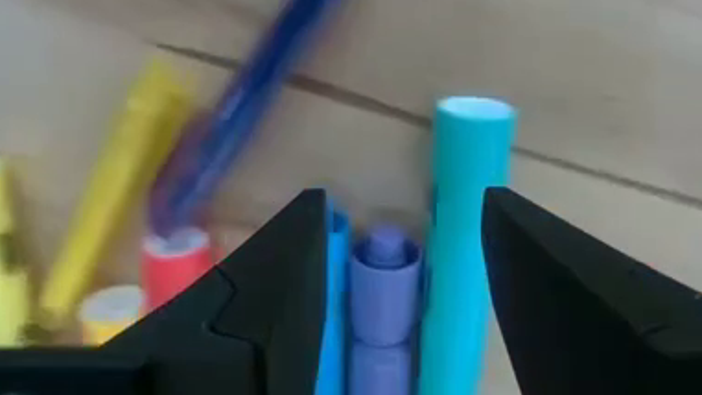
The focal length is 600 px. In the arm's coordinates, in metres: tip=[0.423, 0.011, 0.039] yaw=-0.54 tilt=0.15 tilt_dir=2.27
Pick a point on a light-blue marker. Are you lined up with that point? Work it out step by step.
Light-blue marker: at (463, 263)
Where the gripper would land: (426, 150)
Error right in the image ≈ 0.010 m
Error up in the image ≈ -0.026 m
Image right, in the arm's axes = (cos(yaw), sin(yaw)) = (cos(-0.54), sin(-0.54)) = (0.858, -0.514)
Image up, in the arm's axes = (-sin(yaw), cos(yaw)) = (0.514, 0.858)
Move = error right × image right + error up × image up = 0.010 × (0.858, -0.514) + (-0.026) × (0.514, 0.858) = (-0.005, -0.027) m
Target = tip + move = (0.423, 0.011) + (-0.005, -0.027) = (0.418, -0.016) m
Distance to move = √((-0.005)² + (-0.027)²) = 0.027 m
Lined up (within 0.02 m)? 0.027 ≥ 0.02, so no
